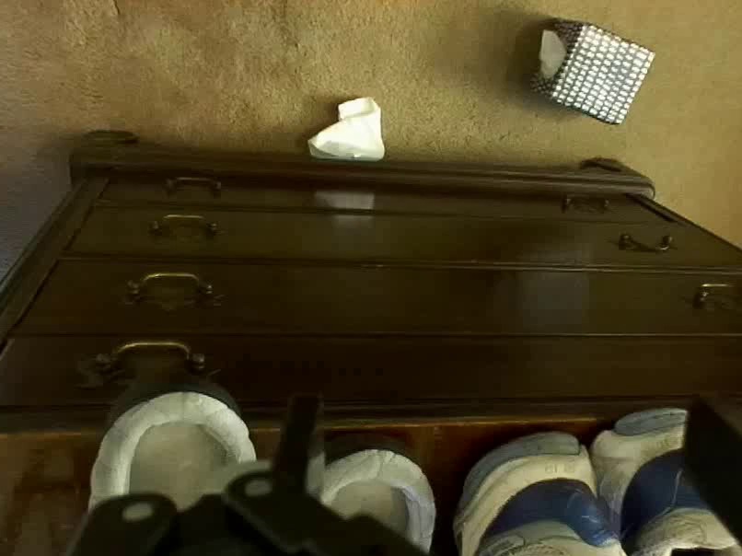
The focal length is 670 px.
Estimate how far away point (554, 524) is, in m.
0.392
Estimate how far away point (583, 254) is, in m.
0.816
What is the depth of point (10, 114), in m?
1.036
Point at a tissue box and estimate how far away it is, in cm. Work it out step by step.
Pixel: (590, 75)
Edge pixels: (541, 49), (637, 89)
Span in pixels = √((637 − 541)² + (89 − 49)²) = 104 px
Physical span ≈ 16.0 cm
Depth = focal length × physical span / span in pixels = 670 × 16.0 / 104 = 103.1 cm
